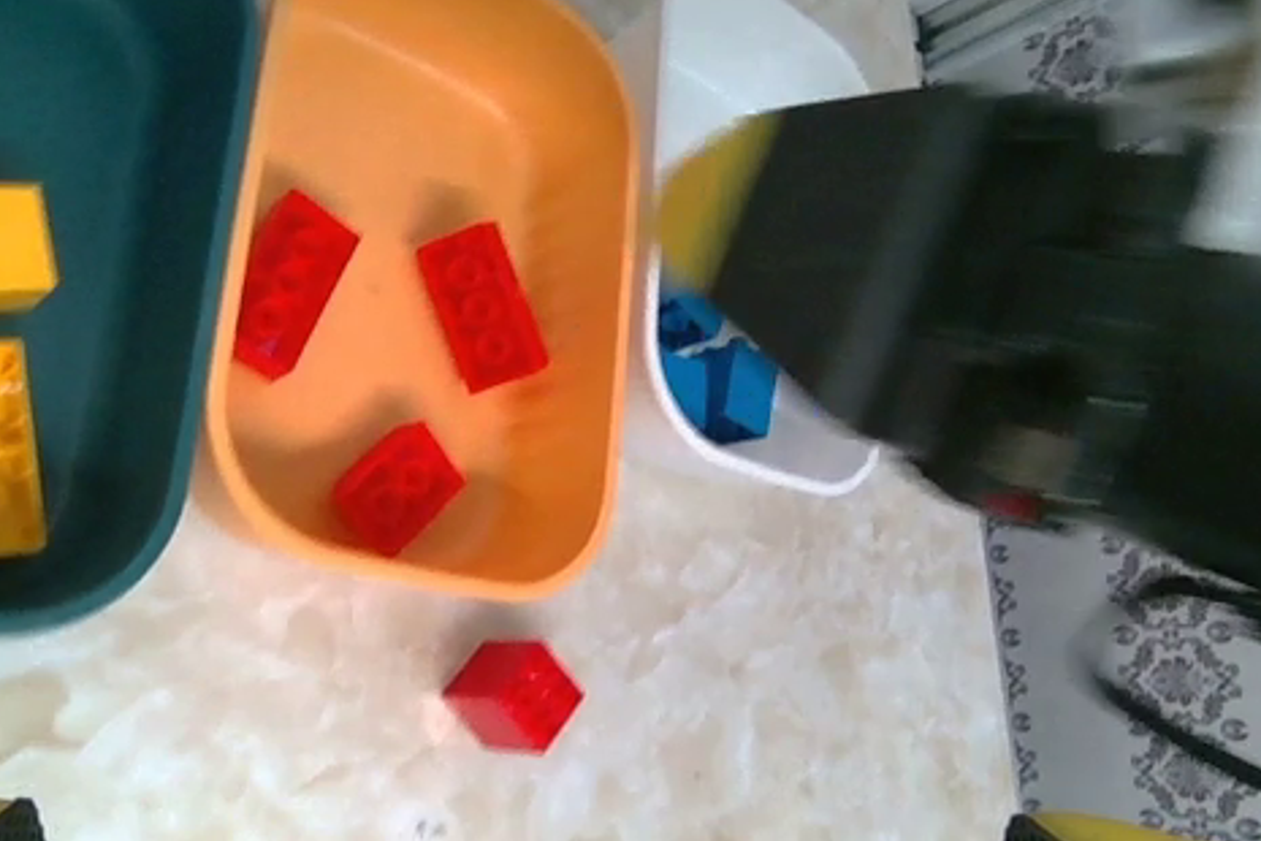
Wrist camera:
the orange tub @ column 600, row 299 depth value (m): 0.44
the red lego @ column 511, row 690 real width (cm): 5
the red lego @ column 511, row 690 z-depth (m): 0.40
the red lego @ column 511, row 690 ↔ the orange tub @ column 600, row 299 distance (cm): 16
